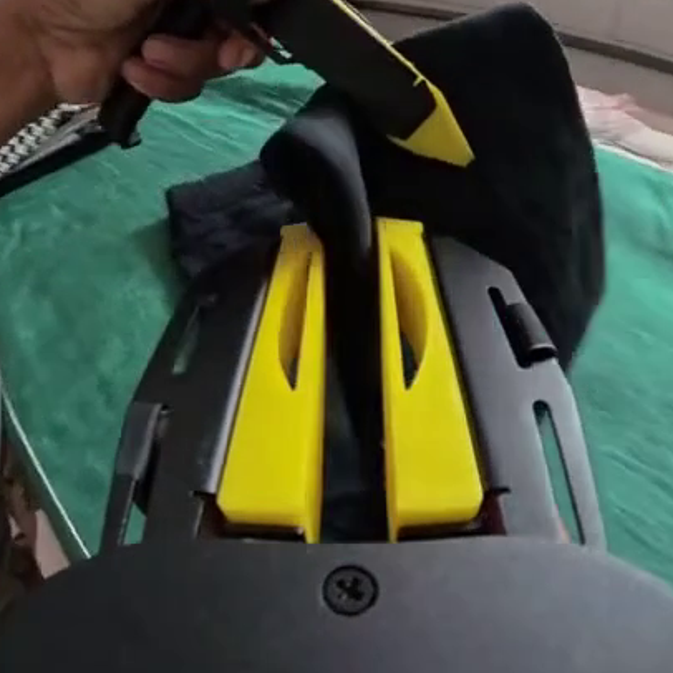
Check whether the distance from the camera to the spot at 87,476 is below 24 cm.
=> No
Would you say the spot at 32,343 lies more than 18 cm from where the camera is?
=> Yes
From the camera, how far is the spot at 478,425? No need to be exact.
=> 7 cm
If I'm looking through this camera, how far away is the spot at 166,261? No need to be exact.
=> 52 cm
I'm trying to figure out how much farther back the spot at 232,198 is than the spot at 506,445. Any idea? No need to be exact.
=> 49 cm
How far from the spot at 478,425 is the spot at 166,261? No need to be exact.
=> 51 cm
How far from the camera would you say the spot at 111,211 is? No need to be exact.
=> 60 cm
